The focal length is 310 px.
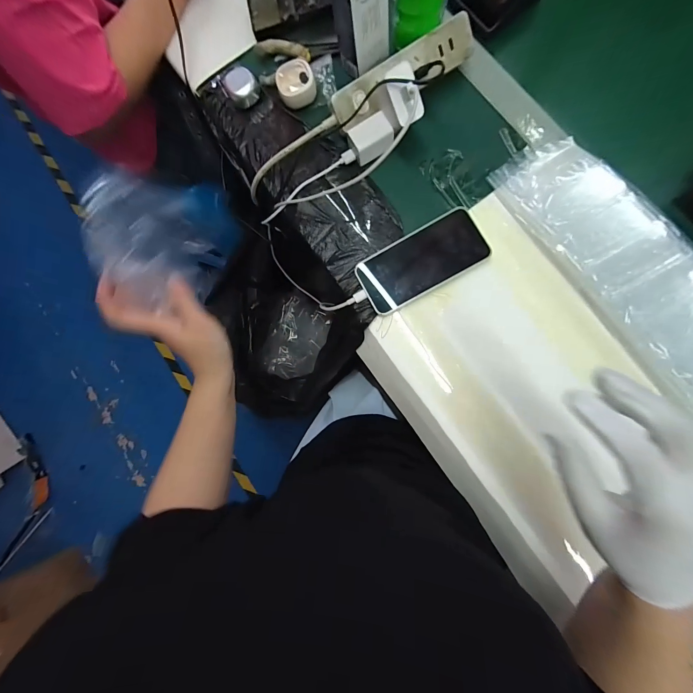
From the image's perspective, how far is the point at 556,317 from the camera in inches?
13.85

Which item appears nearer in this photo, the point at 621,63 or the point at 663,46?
the point at 663,46

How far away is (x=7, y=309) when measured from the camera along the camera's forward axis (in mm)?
1299

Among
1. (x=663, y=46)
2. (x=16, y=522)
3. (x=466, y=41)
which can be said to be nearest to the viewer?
(x=466, y=41)

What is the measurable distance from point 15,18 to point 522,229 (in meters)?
0.582

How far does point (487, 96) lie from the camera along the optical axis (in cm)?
39.5

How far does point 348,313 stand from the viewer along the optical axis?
40.9cm

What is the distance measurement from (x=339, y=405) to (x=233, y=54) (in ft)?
1.781

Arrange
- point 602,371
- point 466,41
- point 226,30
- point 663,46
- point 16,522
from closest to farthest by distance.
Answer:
point 602,371 < point 466,41 < point 226,30 < point 663,46 < point 16,522

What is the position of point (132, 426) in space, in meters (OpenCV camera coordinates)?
(-0.875, 0.328, 1.257)

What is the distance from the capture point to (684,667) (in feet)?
0.724

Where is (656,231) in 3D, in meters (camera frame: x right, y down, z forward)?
(0.328, -0.121, 0.325)

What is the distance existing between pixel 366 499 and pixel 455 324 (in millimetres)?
231

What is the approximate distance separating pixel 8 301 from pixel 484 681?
1.914m

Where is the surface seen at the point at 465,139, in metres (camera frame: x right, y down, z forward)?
(0.152, -0.265, 0.392)

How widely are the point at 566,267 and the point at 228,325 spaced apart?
22.57 inches

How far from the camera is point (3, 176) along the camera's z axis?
47.67 inches

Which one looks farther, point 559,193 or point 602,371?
point 559,193

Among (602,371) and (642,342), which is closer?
(602,371)

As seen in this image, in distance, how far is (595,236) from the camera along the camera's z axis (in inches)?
13.21

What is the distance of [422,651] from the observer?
0.808 feet

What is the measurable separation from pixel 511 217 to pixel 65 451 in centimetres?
165.5

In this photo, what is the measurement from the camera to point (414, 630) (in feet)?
0.837
